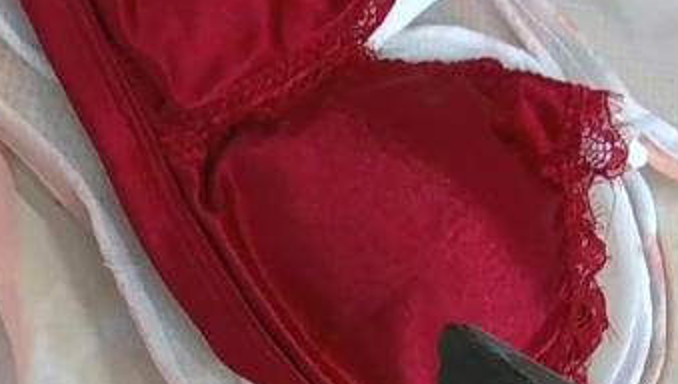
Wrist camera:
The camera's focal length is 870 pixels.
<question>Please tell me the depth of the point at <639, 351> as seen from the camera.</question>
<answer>Around 12.2 in.</answer>
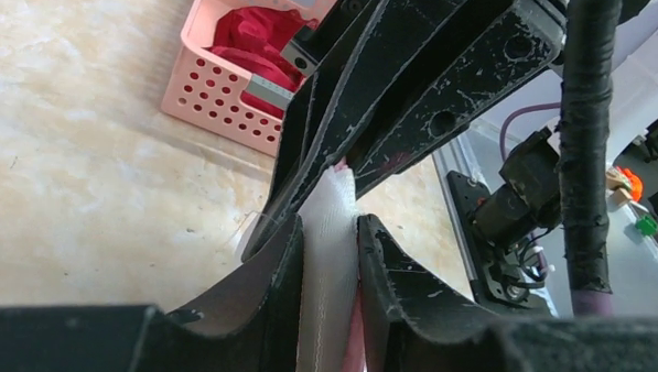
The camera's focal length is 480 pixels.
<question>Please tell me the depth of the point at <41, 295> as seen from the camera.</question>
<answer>Around 11.1 in.</answer>
